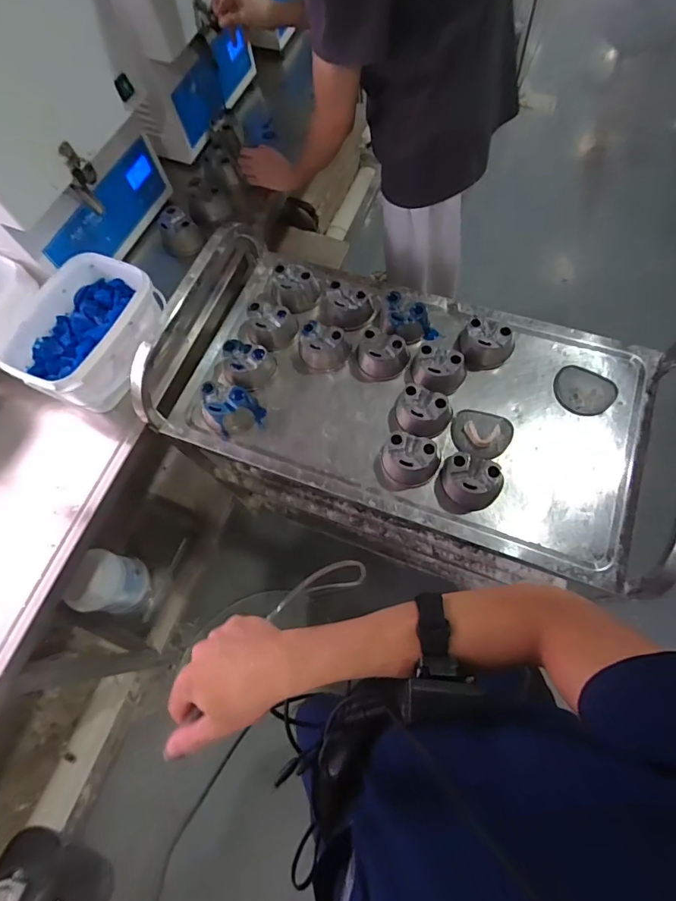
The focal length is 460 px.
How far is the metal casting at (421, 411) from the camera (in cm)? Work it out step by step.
Endpoints: (394, 403), (449, 423)
Real span ≈ 11.1 cm
Apparent span = √((449 − 394)² + (423 − 403)²) = 59 px
Distance from the camera = focal length × real span / apparent span = 460 × 11.1 / 59 = 86.5 cm
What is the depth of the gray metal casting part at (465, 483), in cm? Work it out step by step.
Endpoints: (435, 483), (504, 483)
Real span ≈ 12.4 cm
Apparent span = 504 − 435 = 69 px
Distance from the camera = focal length × real span / apparent span = 460 × 12.4 / 69 = 82.7 cm
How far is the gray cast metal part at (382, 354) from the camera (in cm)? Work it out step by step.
Endpoints: (375, 328), (375, 382)
Real span ≈ 11.0 cm
Apparent span = 382 − 328 = 54 px
Distance from the camera = focal length × real span / apparent span = 460 × 11.0 / 54 = 93.7 cm
